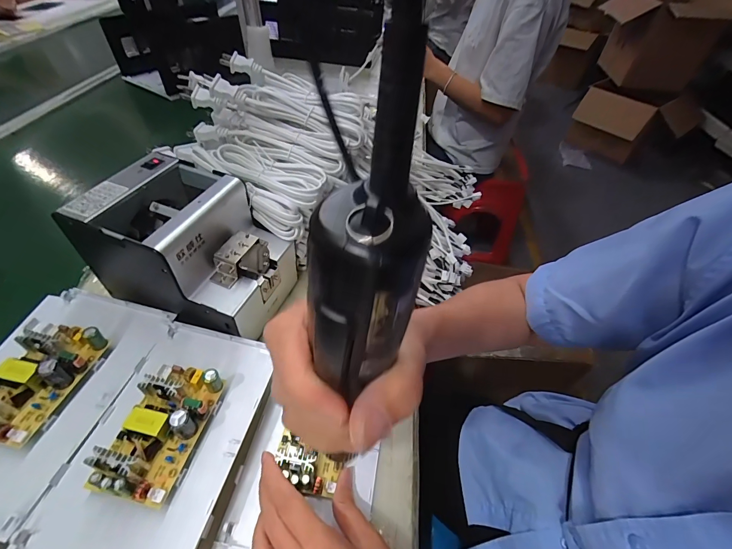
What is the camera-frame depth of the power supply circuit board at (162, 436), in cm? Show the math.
Opposite edges: (207, 369), (117, 496)
Actual size parallel to the image plane ≈ 12.4 cm
Apparent size = √((207 − 117)² + (496 − 369)²) = 156 px
Focal length ≈ 340 px
Distance = focal length × actual size / apparent size = 340 × 12.4 / 156 = 27.0 cm
